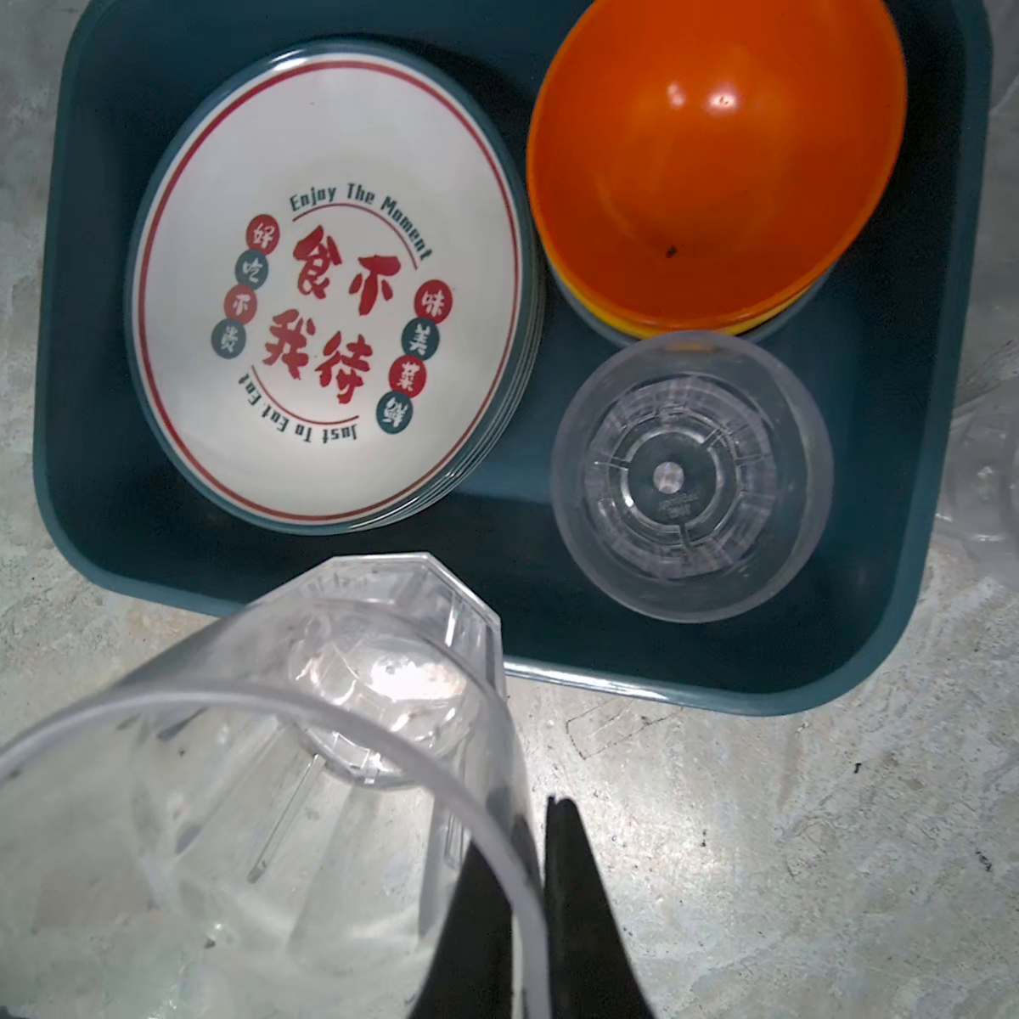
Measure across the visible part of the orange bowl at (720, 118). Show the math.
Actual span ≈ 11.0 cm
Edges: (527, 166), (892, 166)
Span in the image = 892 - 527 = 365 px
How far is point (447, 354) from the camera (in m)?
0.25
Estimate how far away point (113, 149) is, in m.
0.26
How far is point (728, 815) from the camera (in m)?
0.27
